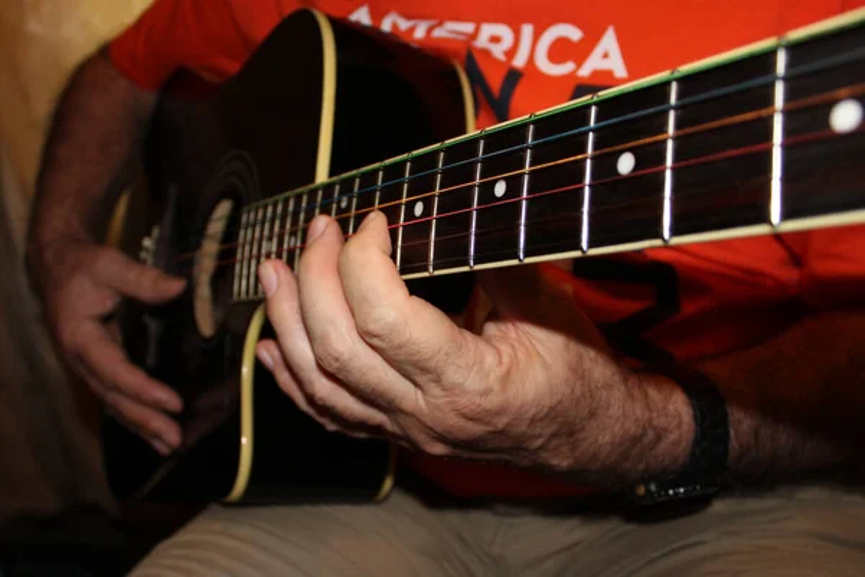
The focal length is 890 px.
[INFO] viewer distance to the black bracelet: 48.7cm
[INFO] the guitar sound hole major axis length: 9.5cm
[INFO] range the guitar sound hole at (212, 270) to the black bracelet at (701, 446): 33.7cm
